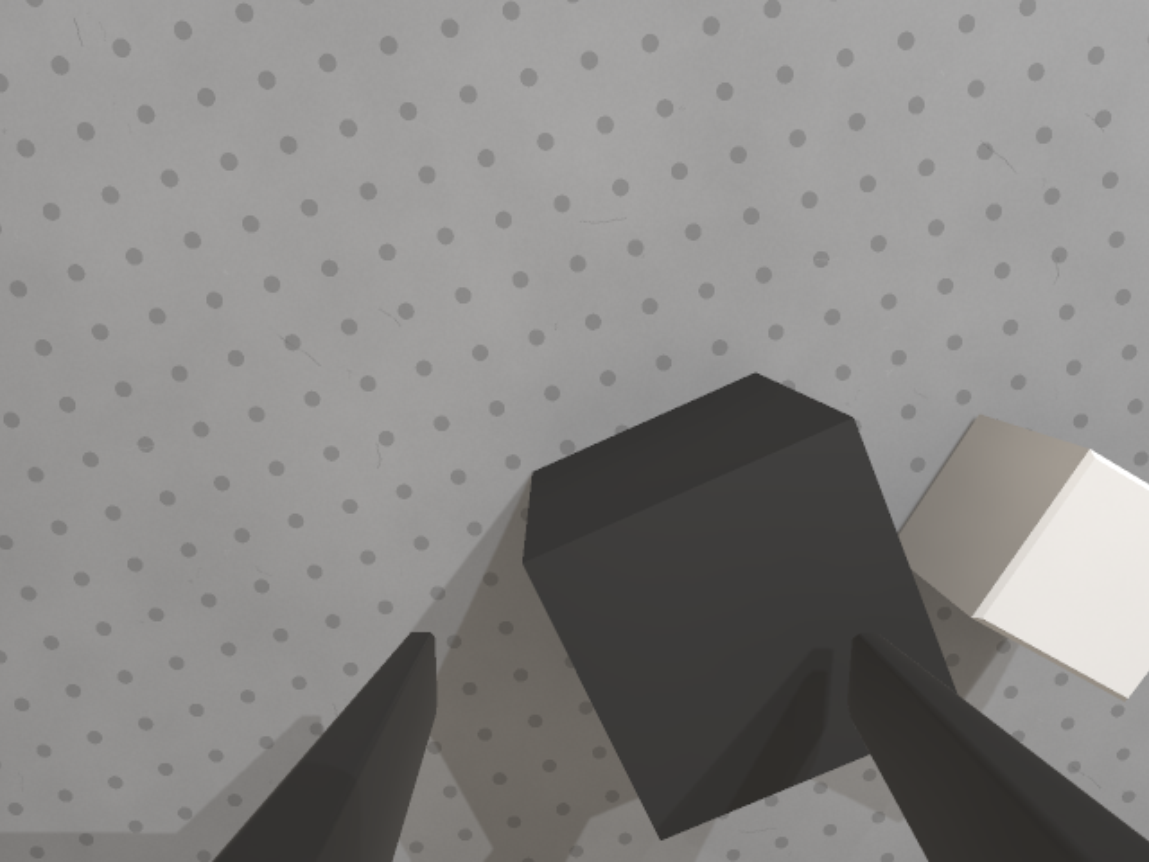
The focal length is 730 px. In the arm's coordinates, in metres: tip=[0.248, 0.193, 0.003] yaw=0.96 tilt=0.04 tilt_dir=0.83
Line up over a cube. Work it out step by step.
Cube: pixel (724, 593)
Where the gripper would land: (639, 656)
Error right in the image ≈ 0.014 m
Error up in the image ≈ 0.011 m
Image right, in the arm's axes = (cos(yaw), sin(yaw)) = (cos(0.96), sin(0.96)) = (0.574, 0.819)
Image up, in the arm's axes = (-sin(yaw), cos(yaw)) = (-0.819, 0.574)
Move = error right * image right + error up * image up = 0.014 * (0.574, 0.819) + 0.011 * (-0.819, 0.574) = (-0.001, 0.018) m
Goal = tip + move = (0.248, 0.193) + (-0.001, 0.018) = (0.247, 0.211) m
Distance to move = sqrt((-0.001)^2 + 0.018^2) = 0.018 m
Lined up before the move (within 0.02 m)? 0.018 < 0.02, so yes
